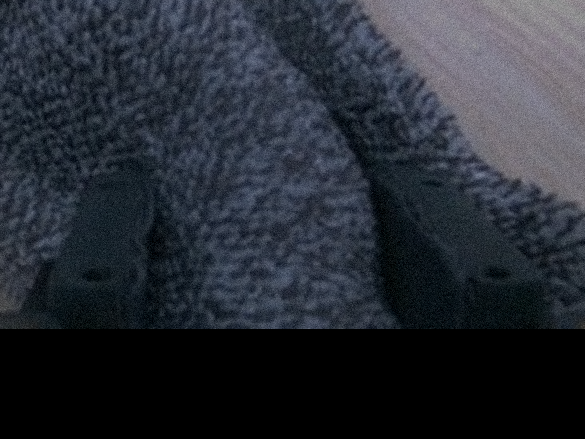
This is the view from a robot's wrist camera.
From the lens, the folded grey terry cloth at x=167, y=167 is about ten centimetres away.
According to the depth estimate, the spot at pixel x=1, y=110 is eleven centimetres from the camera.
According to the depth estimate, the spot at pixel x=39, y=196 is ten centimetres from the camera.
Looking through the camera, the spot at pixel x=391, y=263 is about nine centimetres away.
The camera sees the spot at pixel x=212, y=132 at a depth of ten centimetres.
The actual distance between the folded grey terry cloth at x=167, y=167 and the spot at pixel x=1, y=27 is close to four centimetres.
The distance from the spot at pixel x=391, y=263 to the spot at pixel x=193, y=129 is three centimetres.
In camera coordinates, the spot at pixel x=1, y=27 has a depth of eleven centimetres.
